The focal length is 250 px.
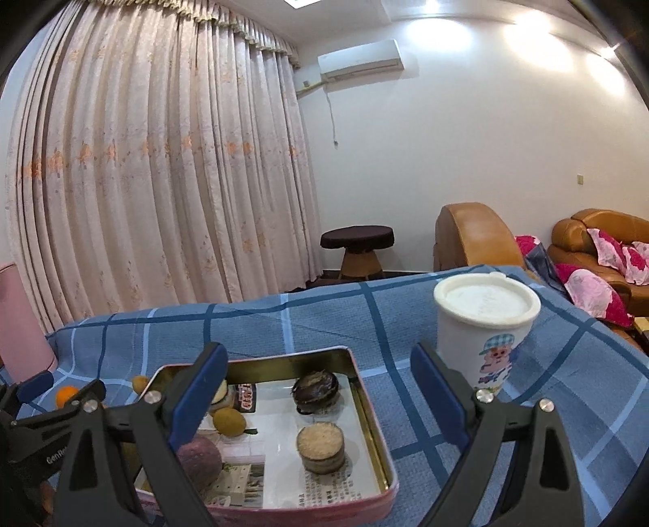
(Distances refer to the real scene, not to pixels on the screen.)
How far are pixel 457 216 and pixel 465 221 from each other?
0.175 feet

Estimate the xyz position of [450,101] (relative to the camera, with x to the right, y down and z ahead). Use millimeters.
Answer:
(1216, -1603, 1584)

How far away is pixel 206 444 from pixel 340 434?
0.095 m

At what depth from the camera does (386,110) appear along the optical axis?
1892 millimetres

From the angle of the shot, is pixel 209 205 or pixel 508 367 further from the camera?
pixel 209 205

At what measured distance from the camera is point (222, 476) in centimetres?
13.7

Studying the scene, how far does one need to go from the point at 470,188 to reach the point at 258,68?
2.188m

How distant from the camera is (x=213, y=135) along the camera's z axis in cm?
127.7

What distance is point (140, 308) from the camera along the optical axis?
99.7 centimetres

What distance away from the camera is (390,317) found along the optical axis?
0.910ft

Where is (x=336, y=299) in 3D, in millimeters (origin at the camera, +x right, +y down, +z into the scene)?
(24, 26, 302)

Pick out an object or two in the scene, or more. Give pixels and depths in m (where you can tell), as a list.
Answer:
- dark fruit (315, 388): 0.199 m
- purple fruit (200, 460): 0.118 m
- white lidded cup (485, 324): 0.137 m
- small tan fruit (229, 422): 0.176 m
- tin (365, 410)

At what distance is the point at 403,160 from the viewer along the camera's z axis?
2041mm

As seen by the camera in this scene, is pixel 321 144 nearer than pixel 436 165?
No

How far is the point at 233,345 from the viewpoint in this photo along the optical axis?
280mm

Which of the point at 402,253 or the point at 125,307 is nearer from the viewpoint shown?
the point at 125,307

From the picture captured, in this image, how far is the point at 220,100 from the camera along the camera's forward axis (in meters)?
1.284

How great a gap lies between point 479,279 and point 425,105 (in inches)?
92.07
